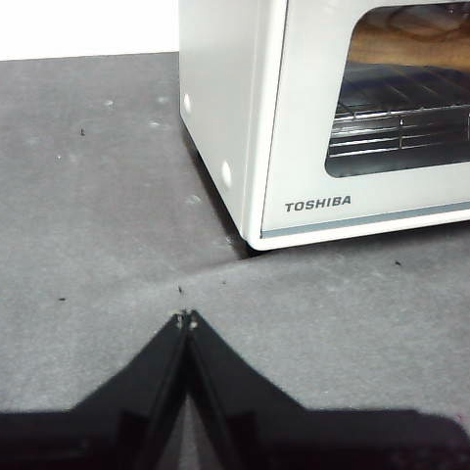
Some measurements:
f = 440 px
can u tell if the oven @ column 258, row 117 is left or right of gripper Right.
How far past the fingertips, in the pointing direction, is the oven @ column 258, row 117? 122 mm.
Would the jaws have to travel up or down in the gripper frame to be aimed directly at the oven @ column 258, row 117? Up.
